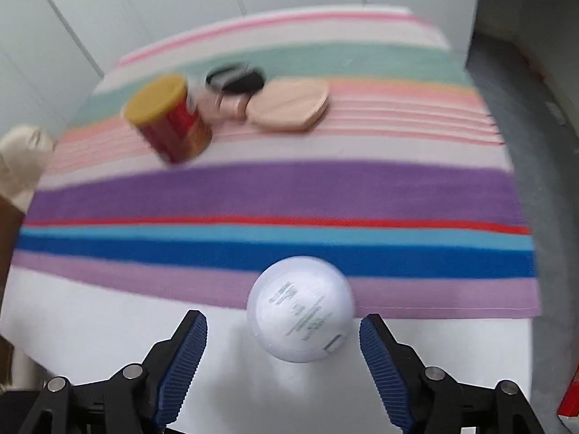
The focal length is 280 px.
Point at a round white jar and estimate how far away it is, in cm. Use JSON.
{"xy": [300, 308], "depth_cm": 13.3}
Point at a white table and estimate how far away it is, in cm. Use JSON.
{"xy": [99, 321], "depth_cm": 18.5}
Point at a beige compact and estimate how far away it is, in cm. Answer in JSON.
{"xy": [289, 104], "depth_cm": 20.6}
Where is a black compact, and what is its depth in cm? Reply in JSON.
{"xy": [235, 79], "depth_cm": 20.8}
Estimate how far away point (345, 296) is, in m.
0.138
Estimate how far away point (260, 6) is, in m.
0.773
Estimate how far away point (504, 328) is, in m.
0.127
